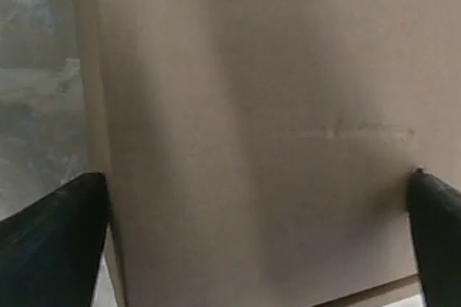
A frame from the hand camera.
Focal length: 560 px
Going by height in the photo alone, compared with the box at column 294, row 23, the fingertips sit lower.
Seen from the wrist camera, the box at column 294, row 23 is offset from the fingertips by 0.008m to the right.
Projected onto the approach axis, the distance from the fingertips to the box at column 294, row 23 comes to 0.006m.
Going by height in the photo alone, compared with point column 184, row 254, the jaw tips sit higher.
